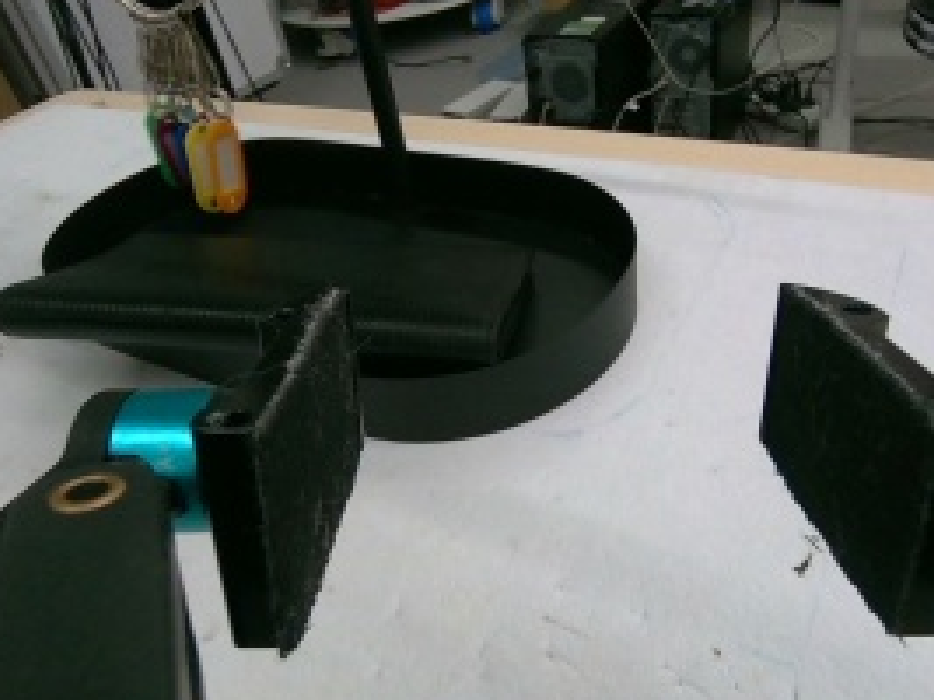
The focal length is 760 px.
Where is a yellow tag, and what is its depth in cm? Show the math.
Position in the image: (211, 145)
Endpoints: (208, 119), (226, 212)
Span in pixels = √((226 − 208)² + (212 − 119)²) = 95 px
Real span ≈ 4.7 cm
Depth = focal length × real span / span in pixels = 760 × 4.7 / 95 = 37.6 cm
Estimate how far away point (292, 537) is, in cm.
8.3
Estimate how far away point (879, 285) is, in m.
0.30
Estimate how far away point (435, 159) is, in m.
0.37
